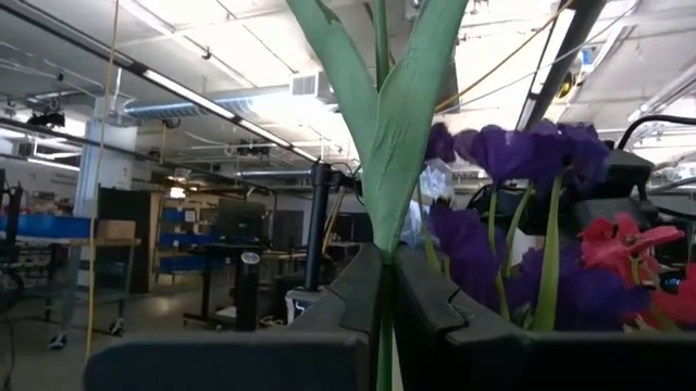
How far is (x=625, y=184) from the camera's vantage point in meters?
0.312

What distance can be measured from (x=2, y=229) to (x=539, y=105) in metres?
4.131

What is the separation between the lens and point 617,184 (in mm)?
315

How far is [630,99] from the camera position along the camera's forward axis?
3.985 metres

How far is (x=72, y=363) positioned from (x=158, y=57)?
10.212 ft

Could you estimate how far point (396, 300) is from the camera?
87 mm

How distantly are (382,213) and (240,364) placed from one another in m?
0.073

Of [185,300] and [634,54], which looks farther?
[185,300]

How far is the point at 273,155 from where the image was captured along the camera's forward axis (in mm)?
5844

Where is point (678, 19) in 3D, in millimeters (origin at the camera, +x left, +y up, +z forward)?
(-2664, 1468, 2855)

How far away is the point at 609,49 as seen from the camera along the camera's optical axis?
3.252 meters

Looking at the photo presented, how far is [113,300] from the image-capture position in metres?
3.589

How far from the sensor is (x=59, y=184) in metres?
5.045

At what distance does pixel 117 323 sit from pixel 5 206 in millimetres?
1669

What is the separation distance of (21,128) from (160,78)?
358.6 centimetres

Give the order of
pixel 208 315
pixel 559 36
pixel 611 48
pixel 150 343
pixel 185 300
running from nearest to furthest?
1. pixel 150 343
2. pixel 559 36
3. pixel 611 48
4. pixel 208 315
5. pixel 185 300

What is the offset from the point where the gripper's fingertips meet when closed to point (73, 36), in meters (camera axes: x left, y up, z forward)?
(1.994, 1.181, 2.380)

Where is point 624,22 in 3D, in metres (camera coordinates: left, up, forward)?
(-2.268, 1.466, 2.890)

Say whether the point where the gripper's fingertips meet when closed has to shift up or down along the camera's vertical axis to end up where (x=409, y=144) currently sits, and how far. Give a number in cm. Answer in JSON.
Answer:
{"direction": "up", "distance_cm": 3.5}

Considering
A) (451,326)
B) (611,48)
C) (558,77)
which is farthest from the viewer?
(611,48)

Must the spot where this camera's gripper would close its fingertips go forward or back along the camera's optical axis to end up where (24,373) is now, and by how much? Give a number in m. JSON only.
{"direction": "forward", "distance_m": 2.428}

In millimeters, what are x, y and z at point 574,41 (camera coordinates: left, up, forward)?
(-1320, 928, 2058)

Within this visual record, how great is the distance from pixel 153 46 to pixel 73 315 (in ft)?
9.505

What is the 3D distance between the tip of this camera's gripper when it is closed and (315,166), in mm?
1008

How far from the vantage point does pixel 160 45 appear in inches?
146.71

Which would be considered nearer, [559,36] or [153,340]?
[153,340]

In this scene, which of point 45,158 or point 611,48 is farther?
point 45,158
